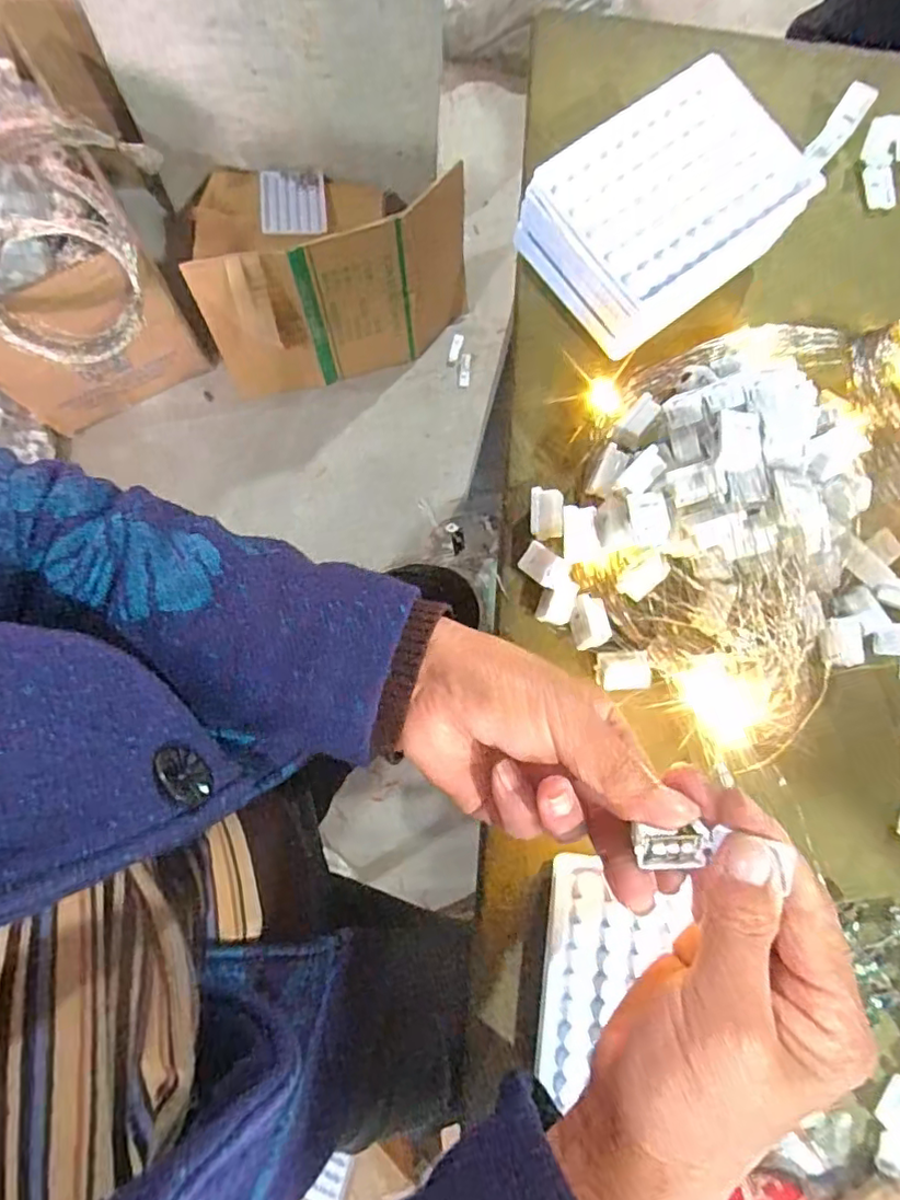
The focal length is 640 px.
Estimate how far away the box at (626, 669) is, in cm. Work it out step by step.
Endpoints: (595, 672), (651, 672)
Actual span: about 3.0 cm
Span in pixels = 651 - 595 = 56 px
Distance from the camera = focal length * actual span / span in pixels = 640 * 3.0 / 56 = 34.3 cm
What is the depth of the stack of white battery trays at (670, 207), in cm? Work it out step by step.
Endpoints: (548, 288), (774, 119)
Actual span: about 16.2 cm
Span in pixels = sqrt((774 - 548)^2 + (288 - 119)^2) = 282 px
Distance from the camera = focal length * actual span / span in pixels = 640 * 16.2 / 282 = 36.8 cm
